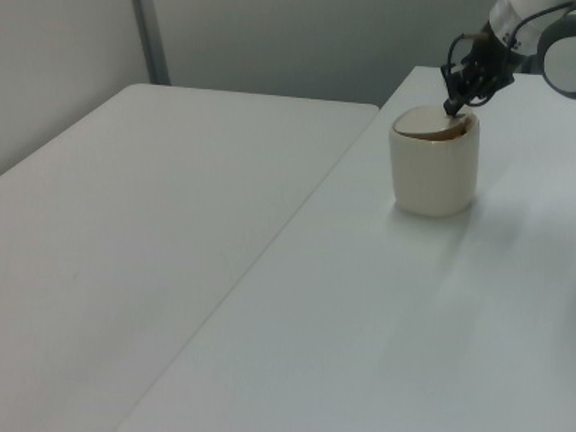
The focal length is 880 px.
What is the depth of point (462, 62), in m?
1.242
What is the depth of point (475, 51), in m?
1.218
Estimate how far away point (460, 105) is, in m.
1.326
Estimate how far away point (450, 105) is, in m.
1.323
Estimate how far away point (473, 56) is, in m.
1.225
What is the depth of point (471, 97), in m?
1.308
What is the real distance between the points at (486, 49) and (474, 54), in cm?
2.3
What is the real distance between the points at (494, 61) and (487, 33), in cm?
3.8
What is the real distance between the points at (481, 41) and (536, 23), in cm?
9.7
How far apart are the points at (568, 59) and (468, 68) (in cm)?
22.5
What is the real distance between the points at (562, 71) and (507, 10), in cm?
15.1
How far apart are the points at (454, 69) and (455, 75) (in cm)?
1.0
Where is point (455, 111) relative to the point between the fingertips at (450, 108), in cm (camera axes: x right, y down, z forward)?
0.8, 0.6, -0.8
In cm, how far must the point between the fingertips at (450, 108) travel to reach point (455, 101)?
3.1
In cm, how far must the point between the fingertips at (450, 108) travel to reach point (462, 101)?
3.3
